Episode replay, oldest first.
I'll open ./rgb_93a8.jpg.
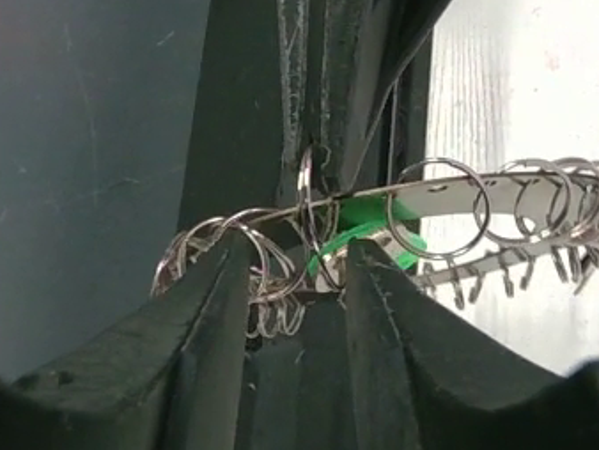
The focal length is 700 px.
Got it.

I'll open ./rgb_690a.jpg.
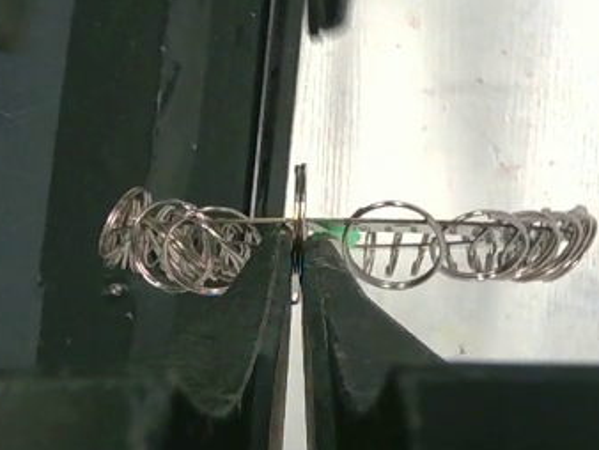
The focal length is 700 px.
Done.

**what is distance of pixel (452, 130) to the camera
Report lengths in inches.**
15.3 inches

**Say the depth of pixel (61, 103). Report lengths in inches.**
17.9 inches

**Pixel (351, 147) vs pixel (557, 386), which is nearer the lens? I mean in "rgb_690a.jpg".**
pixel (557, 386)

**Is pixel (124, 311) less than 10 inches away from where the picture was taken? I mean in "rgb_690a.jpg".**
nope

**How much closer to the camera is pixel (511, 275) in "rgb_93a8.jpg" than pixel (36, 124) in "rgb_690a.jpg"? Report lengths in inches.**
4.0 inches

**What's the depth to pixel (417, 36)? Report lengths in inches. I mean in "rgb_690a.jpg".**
15.6 inches

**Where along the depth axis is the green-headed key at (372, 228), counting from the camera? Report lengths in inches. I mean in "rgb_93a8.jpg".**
6.0 inches

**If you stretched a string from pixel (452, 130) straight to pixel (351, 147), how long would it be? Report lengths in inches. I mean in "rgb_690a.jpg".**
2.3 inches

